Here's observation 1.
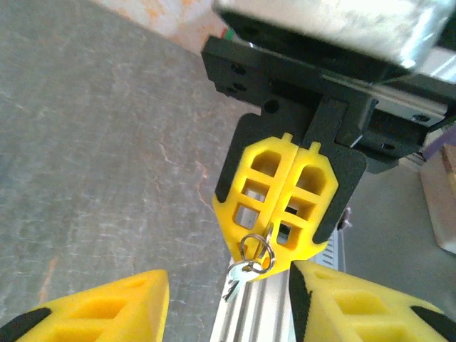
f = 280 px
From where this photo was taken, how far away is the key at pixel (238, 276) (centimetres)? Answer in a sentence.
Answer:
Measured from the camera, the key at pixel (238, 276) is 11.5cm away.
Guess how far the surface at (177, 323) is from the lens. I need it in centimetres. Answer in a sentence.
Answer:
Measured from the camera, the surface at (177, 323) is 30.6cm away.
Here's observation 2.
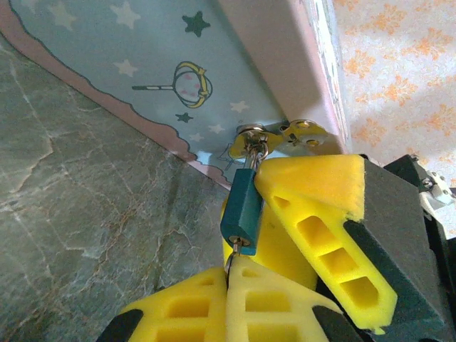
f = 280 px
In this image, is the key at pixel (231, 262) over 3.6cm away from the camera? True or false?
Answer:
True.
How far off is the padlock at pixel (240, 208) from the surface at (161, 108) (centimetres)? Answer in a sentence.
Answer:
The actual distance between the surface at (161, 108) and the padlock at pixel (240, 208) is close to 4.5cm.
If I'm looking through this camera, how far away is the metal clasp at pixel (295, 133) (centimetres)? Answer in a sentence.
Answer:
The camera is separated from the metal clasp at pixel (295, 133) by 10.8cm.
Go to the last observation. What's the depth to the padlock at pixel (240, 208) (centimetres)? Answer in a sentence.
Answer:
The camera is separated from the padlock at pixel (240, 208) by 9.5cm.
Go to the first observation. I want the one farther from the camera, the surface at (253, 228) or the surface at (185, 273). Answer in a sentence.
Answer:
Comparing the surface at (185, 273) and the surface at (253, 228), the more distant object is the surface at (185, 273).
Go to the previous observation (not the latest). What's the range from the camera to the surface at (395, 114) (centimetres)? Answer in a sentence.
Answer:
The distance between the camera and the surface at (395, 114) comes out to 11.4cm.
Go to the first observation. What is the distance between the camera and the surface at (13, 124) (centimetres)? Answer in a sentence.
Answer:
The distance from the camera to the surface at (13, 124) is 37.7cm.
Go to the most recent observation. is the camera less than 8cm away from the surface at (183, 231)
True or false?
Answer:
False.
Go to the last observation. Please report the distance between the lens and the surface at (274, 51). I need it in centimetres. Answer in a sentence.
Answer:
The depth of the surface at (274, 51) is 7.2cm.
